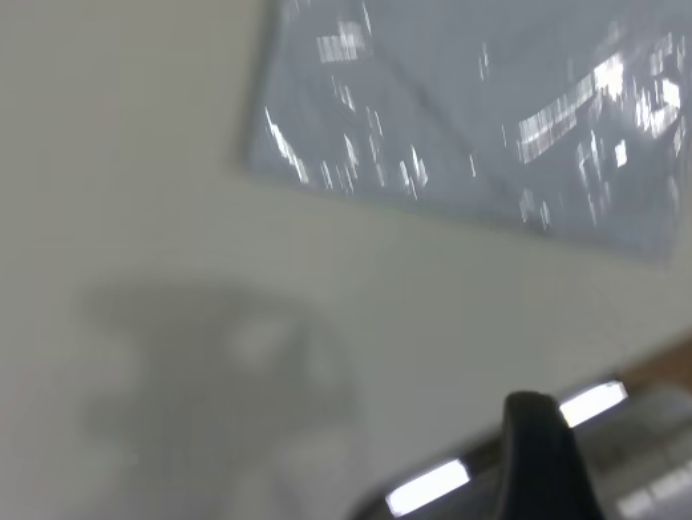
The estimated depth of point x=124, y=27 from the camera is 0.530 m.
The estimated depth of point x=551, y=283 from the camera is 0.566 m.
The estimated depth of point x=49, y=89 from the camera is 0.520 m.
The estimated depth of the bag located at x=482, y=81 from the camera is 0.561 m.
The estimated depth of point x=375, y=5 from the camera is 0.554 m.
